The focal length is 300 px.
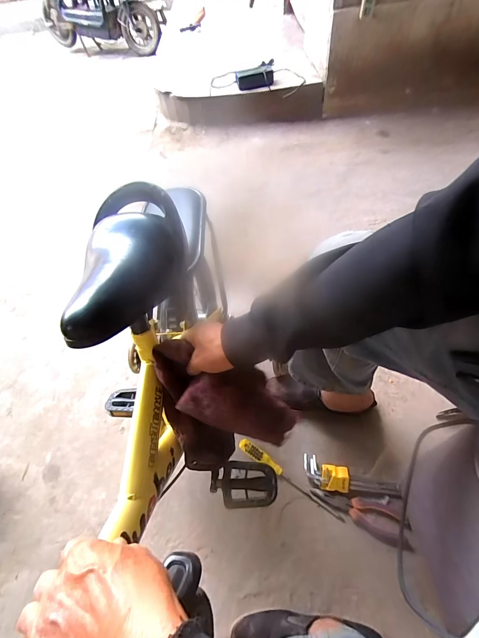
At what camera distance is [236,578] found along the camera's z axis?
22.71 inches

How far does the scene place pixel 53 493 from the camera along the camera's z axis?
672 mm

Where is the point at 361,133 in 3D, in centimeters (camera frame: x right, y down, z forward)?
(70.1, -106.4, 173.5)

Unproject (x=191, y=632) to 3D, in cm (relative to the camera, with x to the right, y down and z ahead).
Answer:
(-2.8, 18.6, 18.0)

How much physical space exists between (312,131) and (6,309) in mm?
1772

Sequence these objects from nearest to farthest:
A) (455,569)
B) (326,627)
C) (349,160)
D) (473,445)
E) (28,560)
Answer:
(473,445) < (455,569) < (326,627) < (28,560) < (349,160)

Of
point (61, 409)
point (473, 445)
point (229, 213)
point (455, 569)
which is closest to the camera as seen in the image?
point (473, 445)

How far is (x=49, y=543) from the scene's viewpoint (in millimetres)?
628

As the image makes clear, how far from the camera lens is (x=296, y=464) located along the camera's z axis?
26.45 inches

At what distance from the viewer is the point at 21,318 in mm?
1001

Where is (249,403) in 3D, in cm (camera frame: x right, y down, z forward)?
(1.4, 11.4, 40.6)

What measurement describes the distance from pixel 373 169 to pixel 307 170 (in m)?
0.32

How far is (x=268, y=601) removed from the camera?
55.2 centimetres

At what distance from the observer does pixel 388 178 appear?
140.5 centimetres

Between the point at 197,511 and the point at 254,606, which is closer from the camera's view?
the point at 254,606

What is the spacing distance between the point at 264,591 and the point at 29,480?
56.3 cm

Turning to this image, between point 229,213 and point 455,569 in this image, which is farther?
point 229,213

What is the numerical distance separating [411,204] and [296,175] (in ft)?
1.88

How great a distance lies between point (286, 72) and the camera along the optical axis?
1.70 metres

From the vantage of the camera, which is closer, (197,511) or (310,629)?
(310,629)

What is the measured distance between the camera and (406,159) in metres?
1.55

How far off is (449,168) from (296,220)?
69.1 centimetres

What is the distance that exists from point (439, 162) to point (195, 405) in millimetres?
1644
